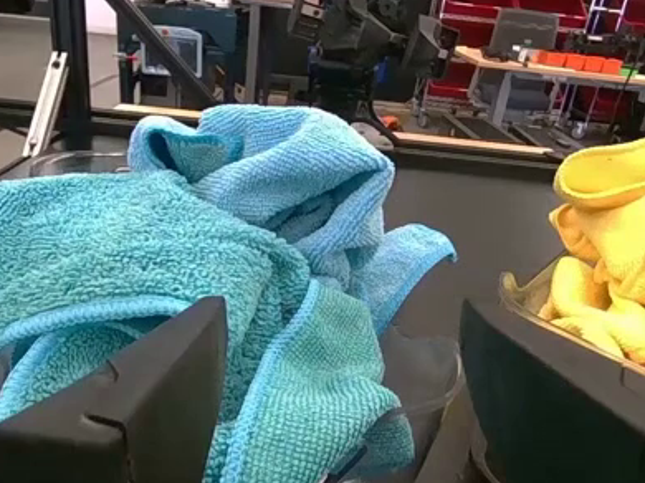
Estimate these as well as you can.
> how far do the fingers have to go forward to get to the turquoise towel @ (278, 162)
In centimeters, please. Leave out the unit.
11.9
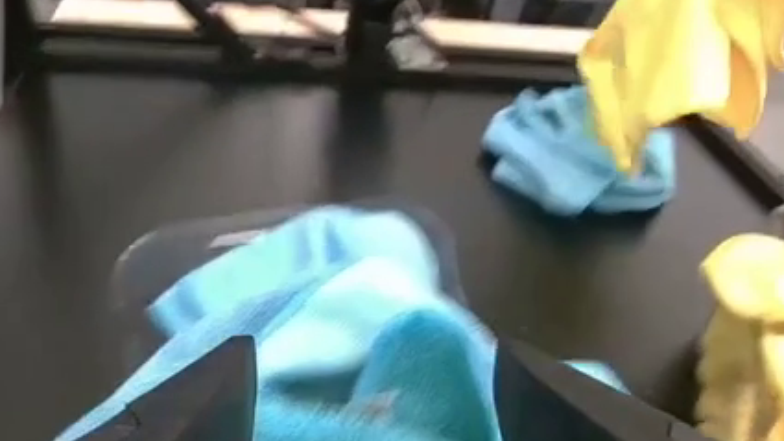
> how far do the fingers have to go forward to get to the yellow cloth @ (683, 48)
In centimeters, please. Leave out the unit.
33.5
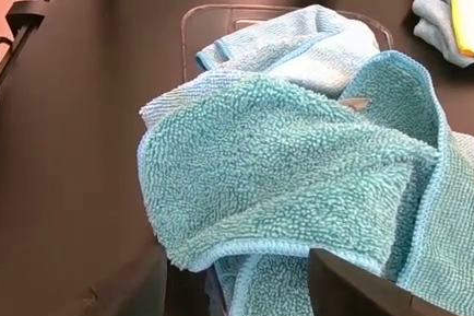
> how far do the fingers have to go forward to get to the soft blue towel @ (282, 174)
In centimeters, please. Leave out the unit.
6.0
